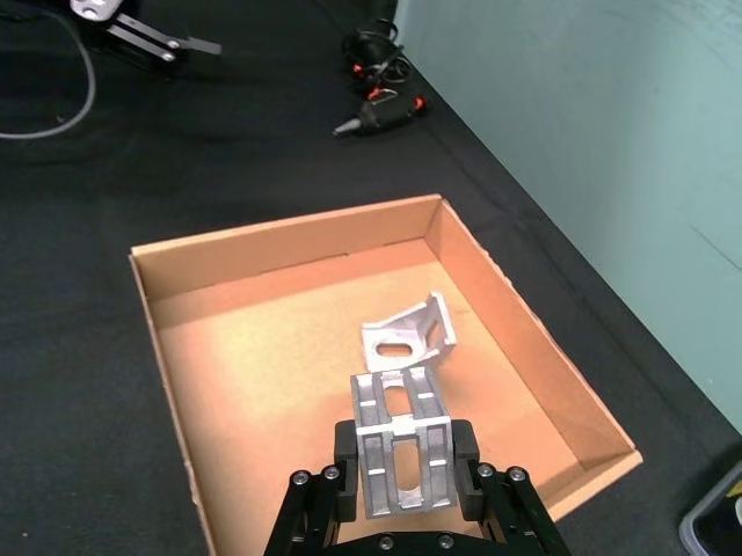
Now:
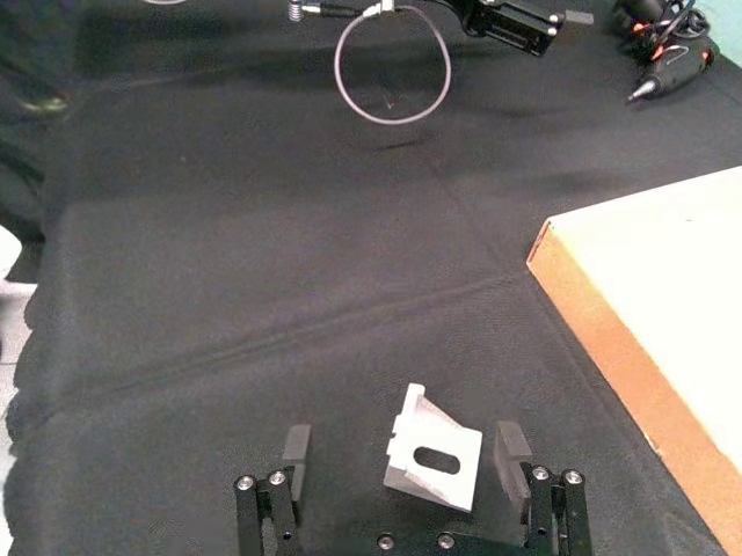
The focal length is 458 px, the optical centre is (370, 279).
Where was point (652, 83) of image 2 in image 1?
[357, 121]
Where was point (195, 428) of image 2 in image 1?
out of view
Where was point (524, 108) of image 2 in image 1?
[224, 134]
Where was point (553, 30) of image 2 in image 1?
[170, 56]
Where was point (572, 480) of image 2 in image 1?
on the gripper
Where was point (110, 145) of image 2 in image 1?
out of view
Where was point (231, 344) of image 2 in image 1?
out of view
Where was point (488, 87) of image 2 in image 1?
[194, 110]
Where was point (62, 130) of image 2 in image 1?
out of view
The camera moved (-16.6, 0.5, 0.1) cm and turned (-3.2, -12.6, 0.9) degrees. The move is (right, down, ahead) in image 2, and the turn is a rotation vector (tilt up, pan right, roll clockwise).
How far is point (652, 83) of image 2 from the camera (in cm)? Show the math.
Match in image 1: (357, 121)
Lens distortion: small
With the camera's turn undone = (357, 121) rotated by (3.2, 12.6, -0.9) degrees = (457, 88)
Disparity in x = 457 - 652 = -195 px
Pixels from centre = 457 - 370 = 87 px
Depth = (focal length × move right - pixels from centre × move ahead) / disparity = (458 × (-16.6) - 87 × 0.1) / (-195) = (-7602.8 - 8.7) / (-195) = -7611.5 / (-195) = 39.0 cm
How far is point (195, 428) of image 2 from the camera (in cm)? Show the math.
Match in image 1: out of view, so can't triangulate
Depth by eye ≈ 21.6 cm
